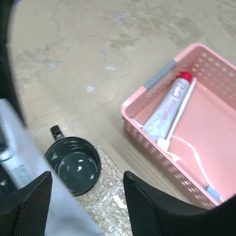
How far must I translate sideways so my jaws align with the red-capped toothpaste at [169, 105], in cm? Round it. Count left as positive. -> -16
The red-capped toothpaste at [169, 105]: how far in front of the fingers, along the direction the hand points, in cm? Round it. -> 24
lateral delta fingertips to the pink basket at [233, 93]
Answer in cm. Round it. Positive means left. -> -28
Is the white toothbrush at [182, 108] leftwards compared to the claw? -> No.
